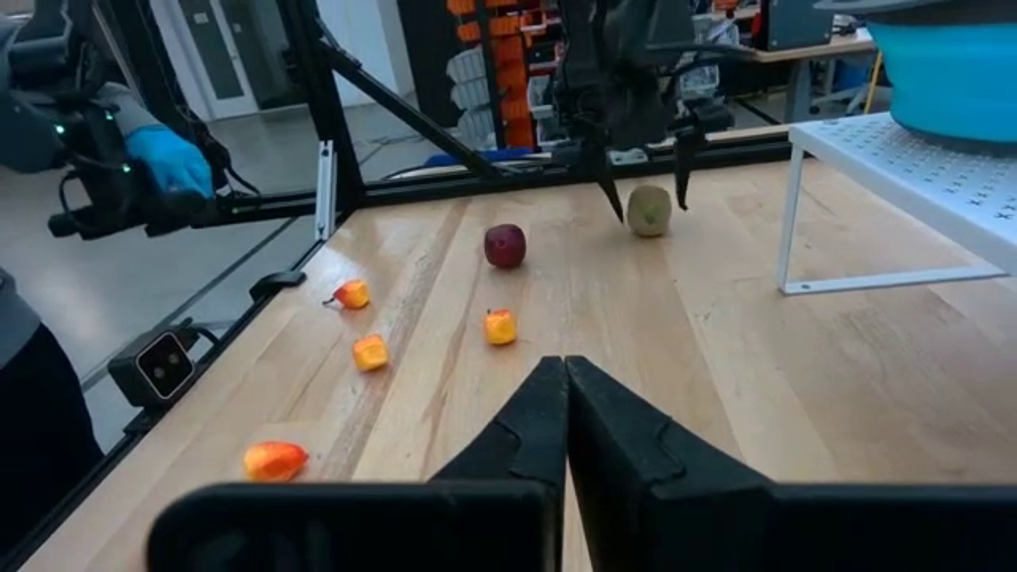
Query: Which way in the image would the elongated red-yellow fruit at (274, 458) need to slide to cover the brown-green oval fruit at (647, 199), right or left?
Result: right
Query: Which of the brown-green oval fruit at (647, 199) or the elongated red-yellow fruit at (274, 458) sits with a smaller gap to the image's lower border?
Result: the elongated red-yellow fruit
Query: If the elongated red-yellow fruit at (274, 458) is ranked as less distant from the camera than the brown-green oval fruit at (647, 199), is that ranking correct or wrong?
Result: correct
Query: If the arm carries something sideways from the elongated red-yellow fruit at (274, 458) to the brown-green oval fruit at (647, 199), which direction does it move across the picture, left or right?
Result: right
